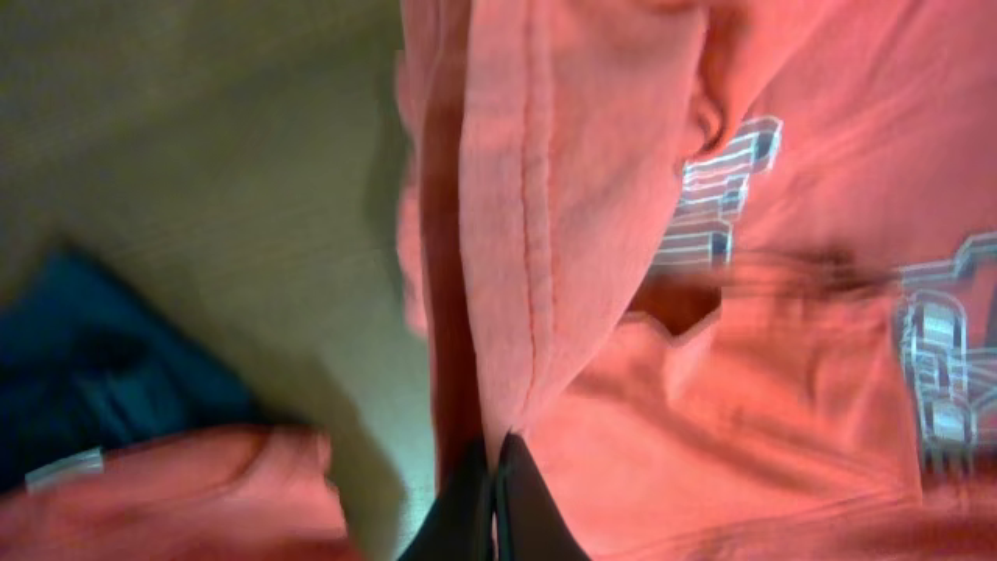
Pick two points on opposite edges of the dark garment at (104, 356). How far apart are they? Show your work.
Actual size ≈ 10.2 cm
Edge pixels: (76, 252), (129, 445)
Size in the image = √((129 − 76)² + (445 − 252)²) = 200 px
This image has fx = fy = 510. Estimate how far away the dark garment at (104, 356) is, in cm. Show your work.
Distance = focal length × actual size ÷ size in the image = 510 × 10.2 ÷ 200 = 26.0 cm
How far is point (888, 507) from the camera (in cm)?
23.6
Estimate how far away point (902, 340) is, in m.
0.22
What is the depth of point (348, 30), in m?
0.22
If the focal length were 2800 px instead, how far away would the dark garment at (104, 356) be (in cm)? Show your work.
Distance = focal length × actual size ÷ size in the image = 2800 × 10.2 ÷ 200 = 142.8 cm
